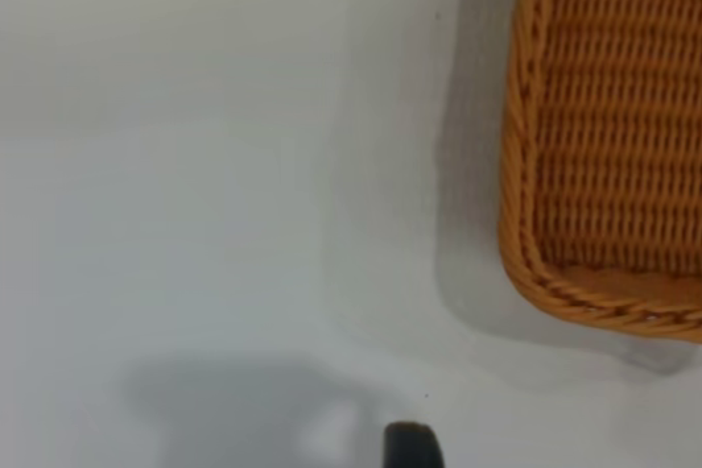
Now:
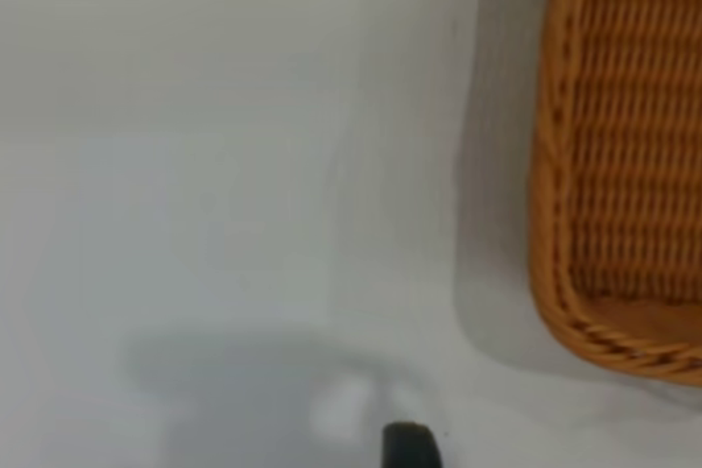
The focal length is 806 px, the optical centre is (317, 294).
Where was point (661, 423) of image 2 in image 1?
[626, 386]
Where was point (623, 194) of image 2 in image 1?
[591, 171]
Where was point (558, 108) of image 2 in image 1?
[526, 85]
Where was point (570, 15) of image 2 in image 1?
[538, 0]
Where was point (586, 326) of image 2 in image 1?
[548, 282]
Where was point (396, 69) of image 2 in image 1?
[381, 53]
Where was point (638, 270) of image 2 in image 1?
[604, 242]
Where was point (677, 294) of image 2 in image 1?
[641, 264]
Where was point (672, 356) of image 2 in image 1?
[626, 309]
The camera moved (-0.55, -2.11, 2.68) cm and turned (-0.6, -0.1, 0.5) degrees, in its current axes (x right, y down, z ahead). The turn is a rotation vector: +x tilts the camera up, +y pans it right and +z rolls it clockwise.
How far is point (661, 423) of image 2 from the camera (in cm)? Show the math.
In image 1: (626, 386)
Lens distortion: small
Corrected for the turn = (626, 386) rotated by (0.6, 0.1, -0.5) degrees = (628, 375)
Shift in y = 375 - 423 = -48 px
Pixels from centre = 375 - 294 = 81 px
Depth = (focal length · move down - pixels from centre · move ahead) / shift = (806 · (-2.11) - 81 · 2.68) / (-48) = (-1700.66 - 217.08) / (-48) = -1917.74 / (-48) = 40.0 cm
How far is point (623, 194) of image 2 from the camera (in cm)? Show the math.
In image 1: (591, 171)
Lens distortion: small
Corrected for the turn = (591, 171) rotated by (0.6, 0.1, -0.5) degrees = (592, 160)
Shift in y = 160 - 194 = -34 px
Pixels from centre = 160 - 294 = -134 px
Depth = (focal length · move down - pixels from centre · move ahead) / shift = (806 · (-2.11) - (-134) · 2.68) / (-34) = (-1700.66 - (-359.12)) / (-34) = -1341.54 / (-34) = 39.5 cm
